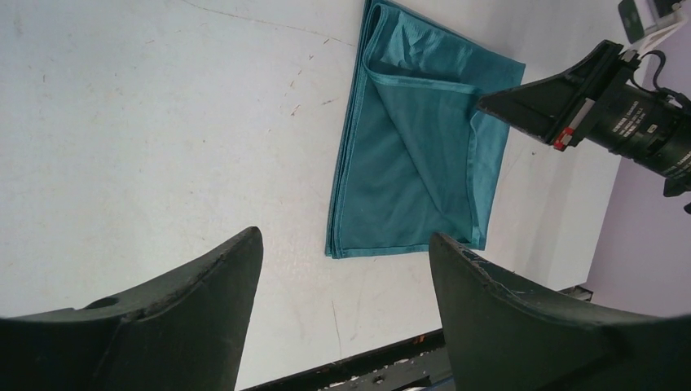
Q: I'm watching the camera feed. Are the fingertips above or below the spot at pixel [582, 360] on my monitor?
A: Above
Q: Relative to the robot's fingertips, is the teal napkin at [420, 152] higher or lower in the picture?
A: Higher
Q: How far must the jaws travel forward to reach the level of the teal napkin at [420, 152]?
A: 18.9 cm
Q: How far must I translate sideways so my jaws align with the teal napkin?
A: Right by 8.0 cm
